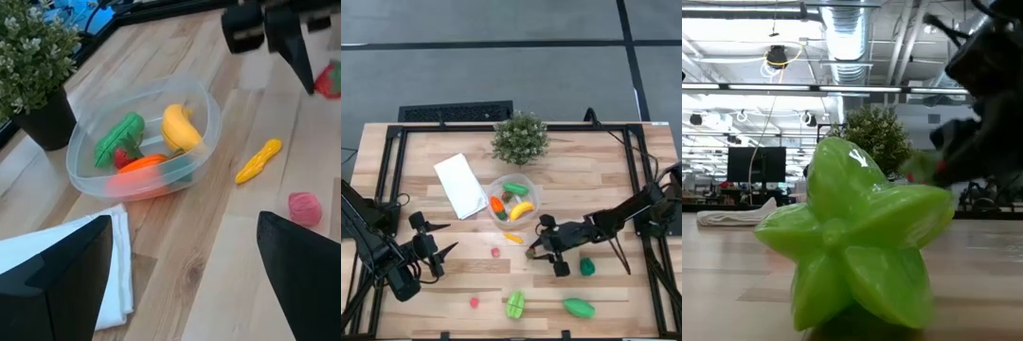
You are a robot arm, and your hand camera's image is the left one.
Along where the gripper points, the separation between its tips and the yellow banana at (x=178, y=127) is 24.5 centimeters.
